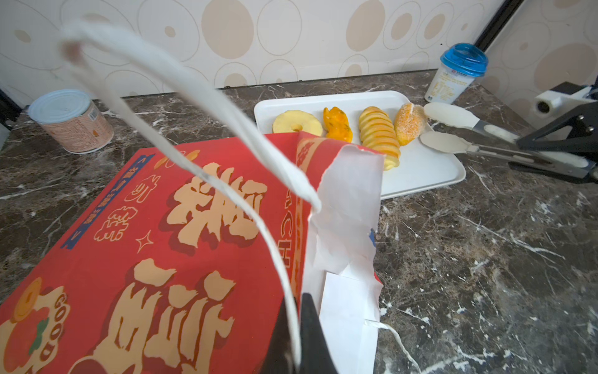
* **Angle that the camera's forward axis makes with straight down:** 35 degrees
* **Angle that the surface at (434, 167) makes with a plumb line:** 90 degrees
